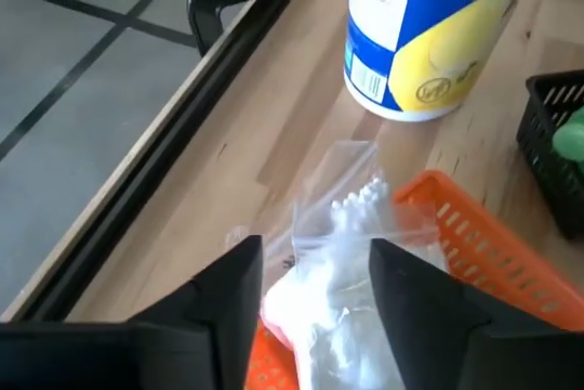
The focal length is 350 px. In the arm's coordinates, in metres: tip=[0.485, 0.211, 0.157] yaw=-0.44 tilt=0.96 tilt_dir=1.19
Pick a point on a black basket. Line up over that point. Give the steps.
Black basket: at (562, 91)
Spot straight below the gripper: (319, 298)
Error right in the image ≈ 0.170 m
Error up in the image ≈ 0.144 m
Image right, in the arm's axes = (cos(yaw), sin(yaw)) = (cos(-0.44), sin(-0.44)) = (0.905, -0.426)
Image up, in the arm's axes = (-sin(yaw), cos(yaw)) = (0.426, 0.905)
Move = error right · image right + error up · image up = 0.170 · (0.905, -0.426) + 0.144 · (0.426, 0.905) = (0.215, 0.058) m
Target = tip + move = (0.485, 0.211) + (0.215, 0.058) = (0.700, 0.269) m
Length of the move = √(0.215² + 0.058²) = 0.223 m
Lined up already (within 0.02 m)? 0.223 ≥ 0.02, so no
